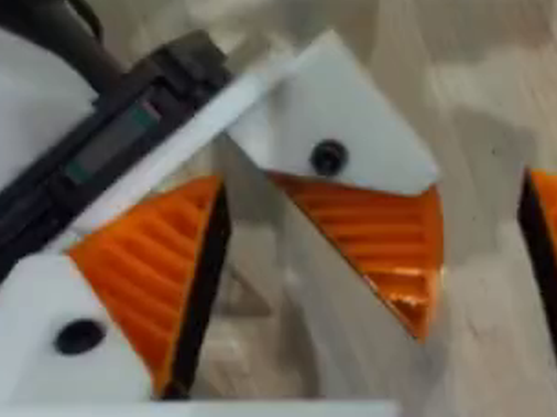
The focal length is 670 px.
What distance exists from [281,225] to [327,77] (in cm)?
21.3

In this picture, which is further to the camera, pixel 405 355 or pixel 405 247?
pixel 405 355

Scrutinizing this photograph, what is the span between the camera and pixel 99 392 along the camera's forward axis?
0.390 ft

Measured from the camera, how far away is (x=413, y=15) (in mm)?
348

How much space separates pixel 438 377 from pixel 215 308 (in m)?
0.14

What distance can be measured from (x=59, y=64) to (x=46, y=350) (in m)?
0.09

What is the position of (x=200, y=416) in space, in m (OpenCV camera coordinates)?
(-0.012, 0.032, 0.109)

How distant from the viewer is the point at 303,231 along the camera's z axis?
0.39 meters

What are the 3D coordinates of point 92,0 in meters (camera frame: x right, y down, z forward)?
(-0.097, -0.111, 0.363)

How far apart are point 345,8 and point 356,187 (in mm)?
184

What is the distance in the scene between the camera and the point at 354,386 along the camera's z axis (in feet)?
1.36

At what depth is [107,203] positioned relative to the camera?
0.18m

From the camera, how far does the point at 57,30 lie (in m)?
0.20

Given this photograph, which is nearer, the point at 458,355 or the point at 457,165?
the point at 457,165

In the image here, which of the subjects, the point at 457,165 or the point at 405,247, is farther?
the point at 457,165

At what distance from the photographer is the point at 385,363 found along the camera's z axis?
1.343 ft

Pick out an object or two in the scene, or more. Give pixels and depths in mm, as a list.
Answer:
- white wedge holder [327, 143]: 188 mm

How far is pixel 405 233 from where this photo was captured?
7.92 inches
